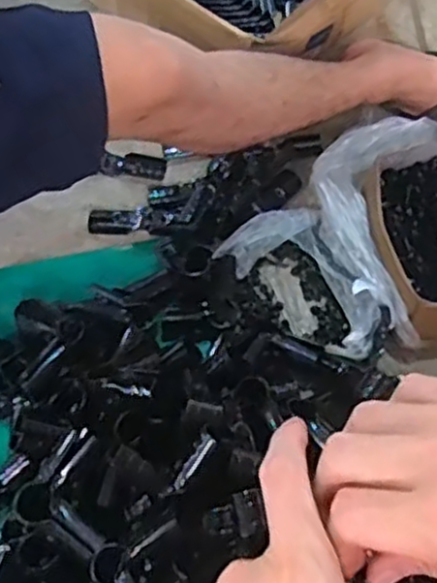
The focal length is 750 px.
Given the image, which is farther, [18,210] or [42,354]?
[18,210]

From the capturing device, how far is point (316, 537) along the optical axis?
301mm

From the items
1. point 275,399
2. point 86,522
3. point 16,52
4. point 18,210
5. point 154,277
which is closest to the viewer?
point 16,52

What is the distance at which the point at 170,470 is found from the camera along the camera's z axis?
24.76 inches

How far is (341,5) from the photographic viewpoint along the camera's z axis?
0.893m

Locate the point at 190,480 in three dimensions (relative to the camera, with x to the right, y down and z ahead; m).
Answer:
(-0.022, 0.148, 0.612)

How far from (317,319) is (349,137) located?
0.211 metres

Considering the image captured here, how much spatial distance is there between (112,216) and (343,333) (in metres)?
0.294

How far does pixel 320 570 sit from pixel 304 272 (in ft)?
1.885

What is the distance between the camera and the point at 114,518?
25.06 inches

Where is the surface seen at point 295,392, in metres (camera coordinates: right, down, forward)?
(0.072, 0.093, 0.708)

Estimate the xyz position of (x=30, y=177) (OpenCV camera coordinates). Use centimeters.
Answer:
(-15.7, -9.5, 62.4)

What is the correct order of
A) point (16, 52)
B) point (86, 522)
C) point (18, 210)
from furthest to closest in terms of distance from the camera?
point (18, 210) → point (86, 522) → point (16, 52)

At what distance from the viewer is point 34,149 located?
0.609m

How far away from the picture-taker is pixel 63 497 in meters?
0.628

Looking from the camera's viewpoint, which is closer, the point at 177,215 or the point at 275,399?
the point at 275,399

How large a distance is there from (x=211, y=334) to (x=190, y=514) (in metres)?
0.245

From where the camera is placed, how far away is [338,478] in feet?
1.024

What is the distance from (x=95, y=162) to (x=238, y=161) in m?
0.300

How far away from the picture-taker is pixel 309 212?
83.1cm

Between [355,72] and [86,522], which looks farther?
[355,72]

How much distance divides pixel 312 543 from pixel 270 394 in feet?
1.330

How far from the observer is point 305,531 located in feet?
0.989
